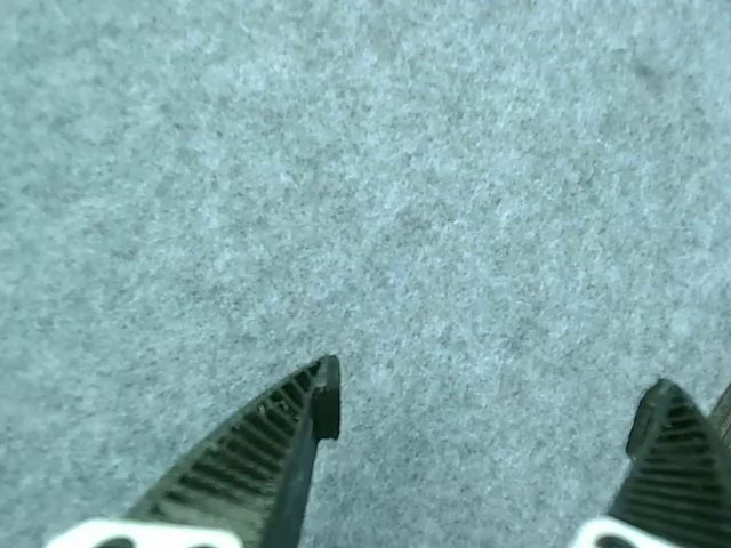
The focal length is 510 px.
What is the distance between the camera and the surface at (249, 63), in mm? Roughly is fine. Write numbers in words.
one hundred sixty-seven millimetres
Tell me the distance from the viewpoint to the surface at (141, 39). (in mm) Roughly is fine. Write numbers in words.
one hundred fifty-nine millimetres
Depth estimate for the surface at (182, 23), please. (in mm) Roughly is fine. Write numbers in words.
one hundred sixty-three millimetres
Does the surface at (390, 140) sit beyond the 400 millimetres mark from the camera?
no
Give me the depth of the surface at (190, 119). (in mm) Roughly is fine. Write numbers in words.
one hundred sixty millimetres
